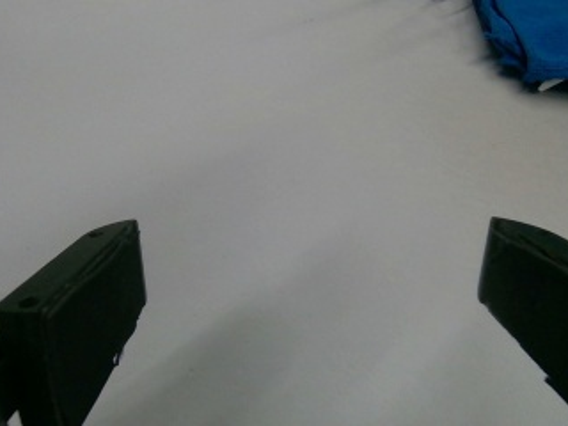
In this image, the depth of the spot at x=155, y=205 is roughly 0.17 m.
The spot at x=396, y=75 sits 0.26 m from the camera.
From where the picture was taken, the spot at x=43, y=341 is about 0.06 m away.
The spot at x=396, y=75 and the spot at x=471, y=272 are 0.15 m apart.
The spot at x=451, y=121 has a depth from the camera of 0.23 m.
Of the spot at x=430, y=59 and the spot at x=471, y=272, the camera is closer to the spot at x=471, y=272.
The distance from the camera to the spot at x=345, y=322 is 0.15 m.
